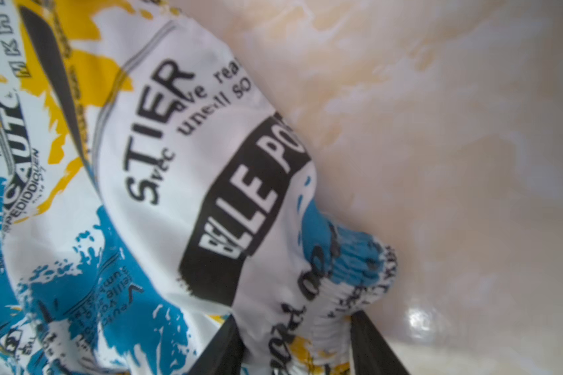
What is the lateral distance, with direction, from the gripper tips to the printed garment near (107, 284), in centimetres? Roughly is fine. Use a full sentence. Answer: The lateral shift required before the jaws line up with the printed garment near (107, 284) is 10 cm to the left.
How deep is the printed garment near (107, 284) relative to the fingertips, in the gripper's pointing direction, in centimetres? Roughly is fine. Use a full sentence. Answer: The gripper's remaining advance to be level with the printed garment near (107, 284) is 3 cm.
